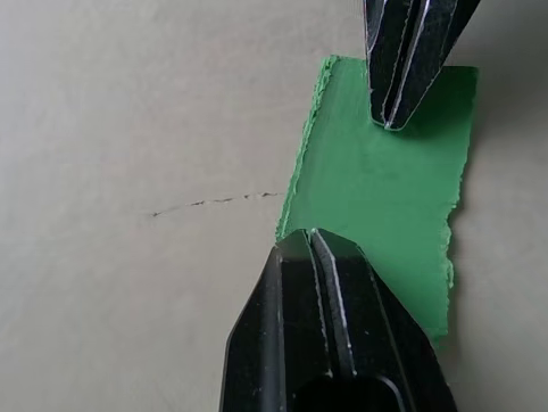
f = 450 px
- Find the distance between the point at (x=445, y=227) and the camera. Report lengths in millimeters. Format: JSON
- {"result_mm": 107}
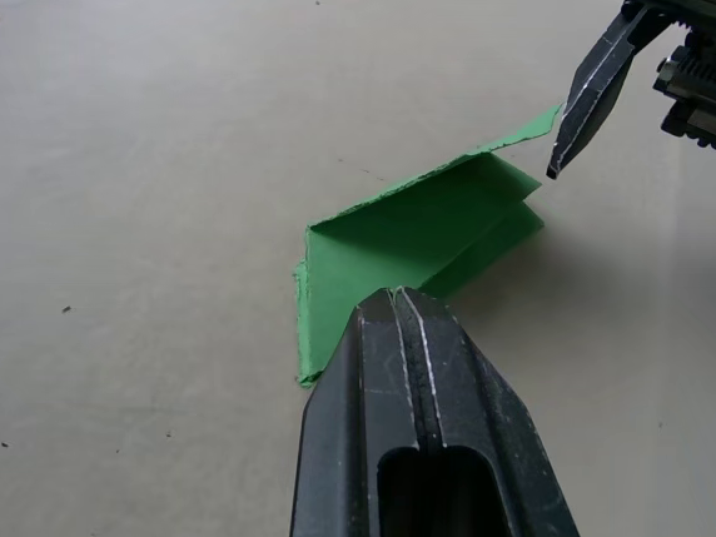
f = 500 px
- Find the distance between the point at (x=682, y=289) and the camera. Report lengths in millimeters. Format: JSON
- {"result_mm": 217}
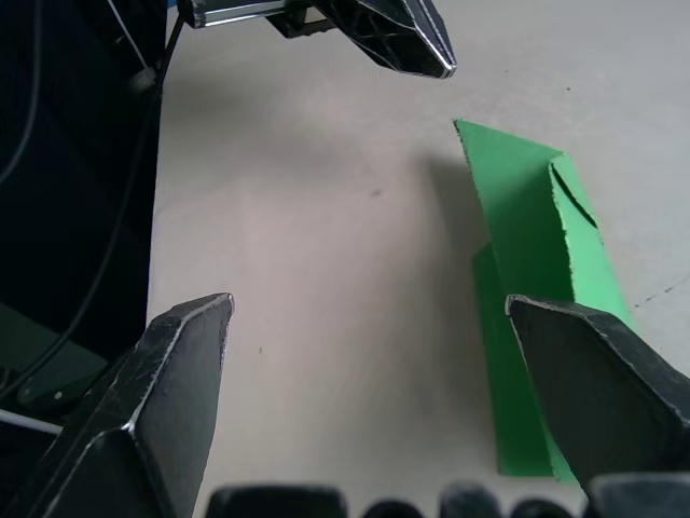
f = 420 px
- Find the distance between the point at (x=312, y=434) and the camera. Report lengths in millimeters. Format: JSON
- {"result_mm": 143}
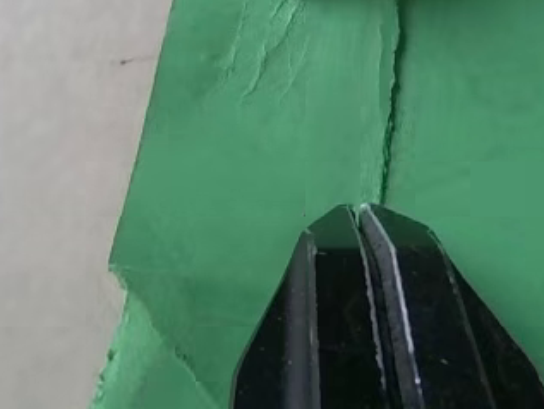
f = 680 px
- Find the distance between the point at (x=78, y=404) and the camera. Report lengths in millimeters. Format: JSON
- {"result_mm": 96}
